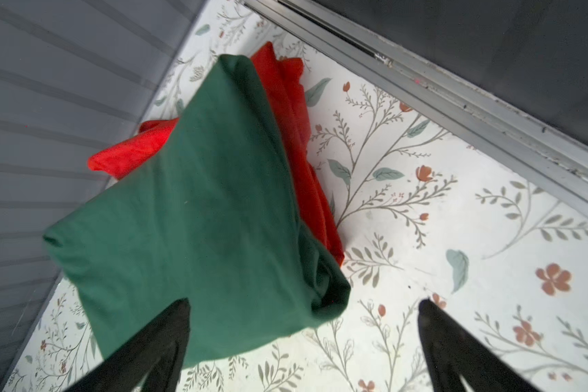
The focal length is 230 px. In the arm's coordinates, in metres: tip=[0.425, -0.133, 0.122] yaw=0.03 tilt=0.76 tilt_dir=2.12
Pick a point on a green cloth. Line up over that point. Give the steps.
Green cloth: pixel (195, 231)
Spot straight below the gripper: (358, 268)
Gap right in the image ≈ -0.102 m
Gap up in the image ≈ 0.029 m
Image right, in the arm's axes = (cos(yaw), sin(yaw)) = (cos(0.03), sin(0.03)) = (1.000, 0.030)
Image up, in the arm's axes = (-sin(yaw), cos(yaw)) = (-0.030, 1.000)
Move = gap right × image right + gap up × image up = -0.102 × (1.000, 0.030) + 0.029 × (-0.030, 1.000) = (-0.103, 0.026) m
Target = tip + move = (0.425, -0.133) + (-0.103, 0.026) = (0.322, -0.107) m
Distance to move = √((-0.103)² + 0.026²) = 0.106 m
Lined up before moving (within 0.02 m)? 0.106 ≥ 0.02, so no
